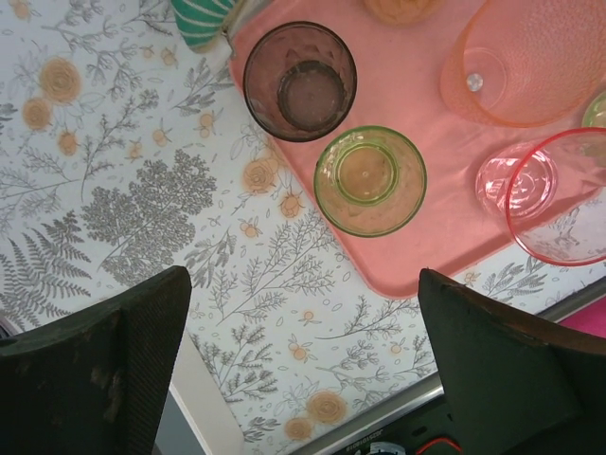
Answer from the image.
approach-axis distance from the gripper tips to the salmon-pink tray seen at (x=451, y=234): 12.3 cm
the magenta cloth seen at (x=590, y=319) observed depth: 30.3 cm
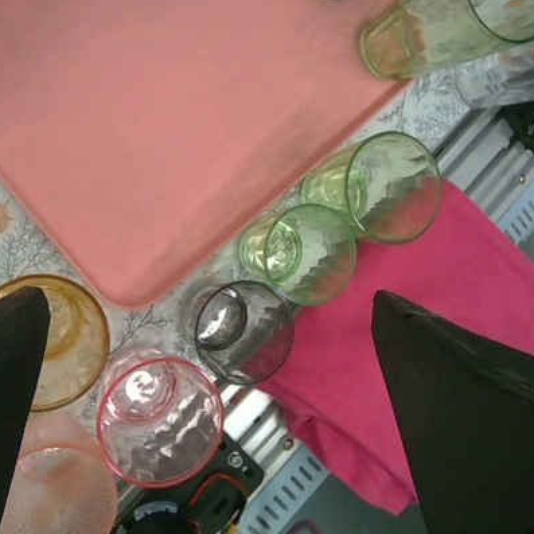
approach-axis distance from the gripper tips to the magenta cloth seen at (x=464, y=272): 19.3 cm
the salmon-pink tray seen at (x=147, y=98) observed depth: 42.2 cm
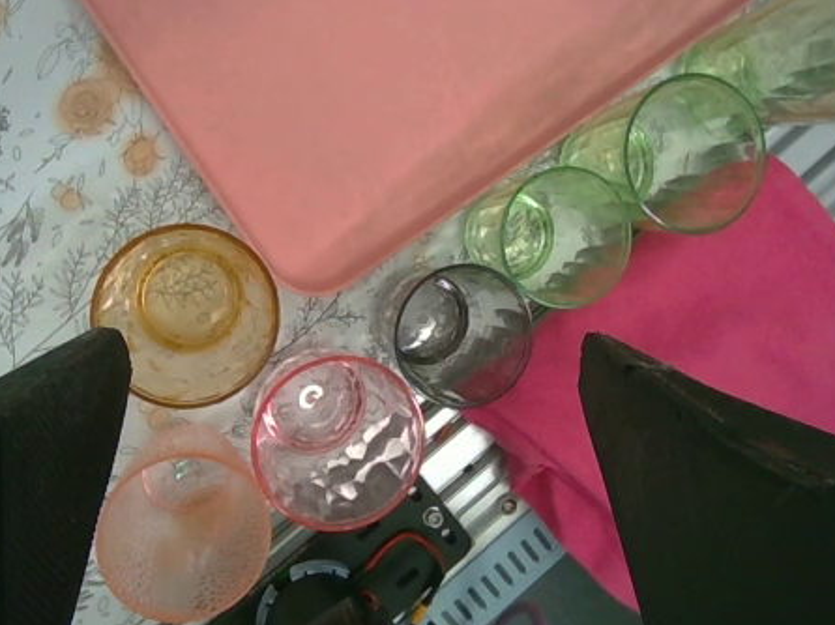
approach-axis distance from the gripper tips to the magenta cloth seen at (x=770, y=309): 18.1 cm
the salmon-pink tray seen at (x=366, y=4) observed depth: 42.7 cm
